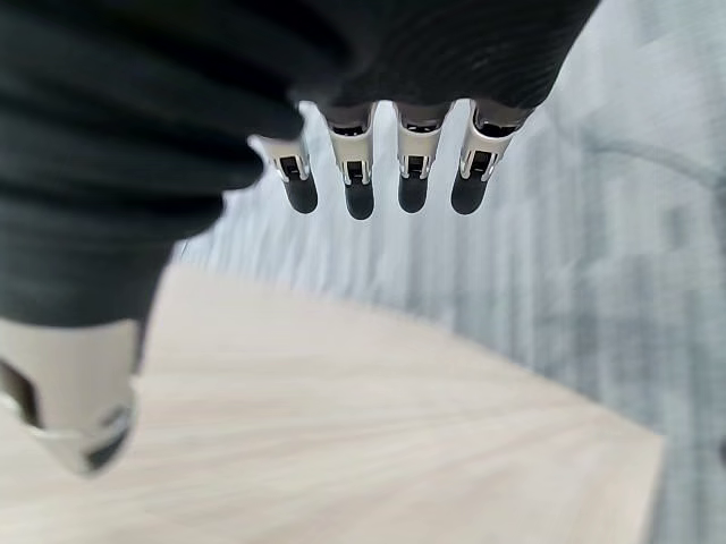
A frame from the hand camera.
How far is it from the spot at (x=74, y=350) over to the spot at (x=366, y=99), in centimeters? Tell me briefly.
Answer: Estimated: 8.0 cm.
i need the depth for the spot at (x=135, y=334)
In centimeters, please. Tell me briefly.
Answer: The camera is 7.4 cm from the spot at (x=135, y=334).
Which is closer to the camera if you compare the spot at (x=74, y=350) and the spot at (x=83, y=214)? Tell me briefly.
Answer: The nearer one is the spot at (x=83, y=214).
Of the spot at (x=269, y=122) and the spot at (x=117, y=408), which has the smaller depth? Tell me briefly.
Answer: The nearer one is the spot at (x=269, y=122).
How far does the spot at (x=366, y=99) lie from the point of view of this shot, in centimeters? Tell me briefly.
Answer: Somewhere near 7.9 cm.
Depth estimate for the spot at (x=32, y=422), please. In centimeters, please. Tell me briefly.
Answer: Roughly 8.9 cm.
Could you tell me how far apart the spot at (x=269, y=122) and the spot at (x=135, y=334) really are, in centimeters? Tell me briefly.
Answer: approx 5.0 cm
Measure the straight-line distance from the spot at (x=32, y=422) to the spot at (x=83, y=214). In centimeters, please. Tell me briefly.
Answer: Looks like 7.2 cm.
